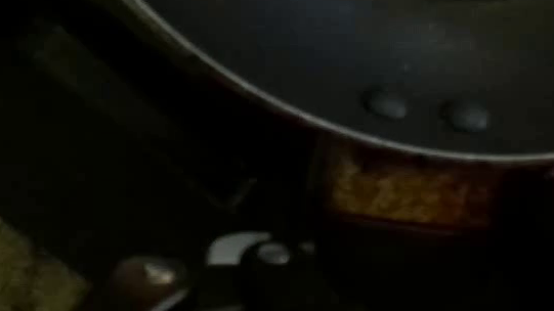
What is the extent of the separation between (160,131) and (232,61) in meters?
0.10

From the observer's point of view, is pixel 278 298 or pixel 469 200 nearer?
pixel 278 298

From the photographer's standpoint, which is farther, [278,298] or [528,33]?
[528,33]

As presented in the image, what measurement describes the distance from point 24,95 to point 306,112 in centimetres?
13.0

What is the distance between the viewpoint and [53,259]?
0.886 feet

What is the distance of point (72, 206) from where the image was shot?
0.26 m

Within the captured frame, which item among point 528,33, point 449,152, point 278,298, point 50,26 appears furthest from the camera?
point 50,26

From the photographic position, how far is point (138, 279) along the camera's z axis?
0.12m

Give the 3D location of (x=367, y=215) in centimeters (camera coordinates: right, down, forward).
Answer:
(1.9, 1.2, 15.6)

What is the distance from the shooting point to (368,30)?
16.9 cm

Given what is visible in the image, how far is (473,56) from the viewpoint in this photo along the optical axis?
0.553 ft

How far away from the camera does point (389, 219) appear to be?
157 mm

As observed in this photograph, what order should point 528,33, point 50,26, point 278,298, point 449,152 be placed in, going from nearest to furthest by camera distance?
point 278,298, point 449,152, point 528,33, point 50,26

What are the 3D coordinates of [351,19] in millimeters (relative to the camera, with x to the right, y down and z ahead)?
(17, -31, 170)

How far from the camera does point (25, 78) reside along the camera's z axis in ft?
0.79

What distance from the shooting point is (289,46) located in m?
0.16

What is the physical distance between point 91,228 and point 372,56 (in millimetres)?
134

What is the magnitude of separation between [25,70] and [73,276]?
0.260 ft

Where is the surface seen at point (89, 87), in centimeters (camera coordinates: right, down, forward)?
(-5.9, -2.2, 23.6)

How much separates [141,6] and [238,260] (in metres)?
0.05

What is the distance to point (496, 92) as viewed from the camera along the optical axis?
162 millimetres

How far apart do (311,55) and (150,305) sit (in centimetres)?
7.1

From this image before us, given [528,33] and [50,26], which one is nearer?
[528,33]
